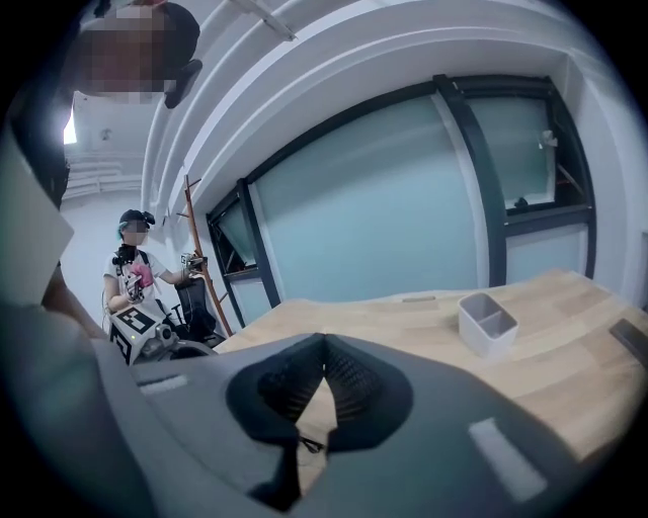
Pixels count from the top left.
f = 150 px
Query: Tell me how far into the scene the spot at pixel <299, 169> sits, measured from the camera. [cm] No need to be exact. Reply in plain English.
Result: It's 108 cm away.
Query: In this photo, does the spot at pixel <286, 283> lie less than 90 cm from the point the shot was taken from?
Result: No.
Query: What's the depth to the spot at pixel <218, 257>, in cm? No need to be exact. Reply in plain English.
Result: Roughly 186 cm from the viewpoint.
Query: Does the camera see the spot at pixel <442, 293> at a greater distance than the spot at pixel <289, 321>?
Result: No.
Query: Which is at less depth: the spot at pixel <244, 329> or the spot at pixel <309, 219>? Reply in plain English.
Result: The spot at pixel <244, 329> is closest.
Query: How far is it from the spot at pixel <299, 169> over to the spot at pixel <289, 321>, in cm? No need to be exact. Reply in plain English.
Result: roughly 106 cm
